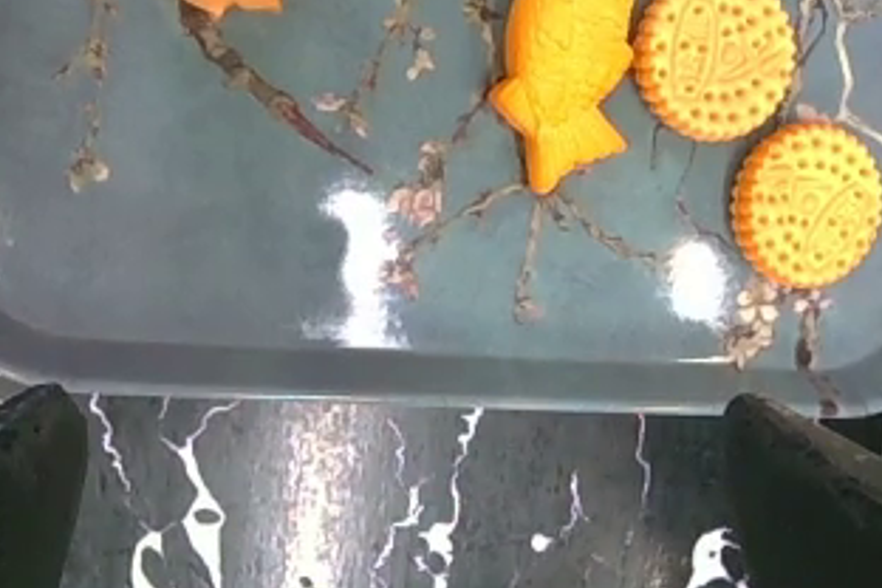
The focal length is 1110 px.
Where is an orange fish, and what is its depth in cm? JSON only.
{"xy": [572, 7], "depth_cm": 28.6}
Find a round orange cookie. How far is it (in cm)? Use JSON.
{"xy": [716, 40], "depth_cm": 30.4}
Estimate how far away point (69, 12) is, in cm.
27.5
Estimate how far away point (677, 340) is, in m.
0.32
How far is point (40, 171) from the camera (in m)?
0.28
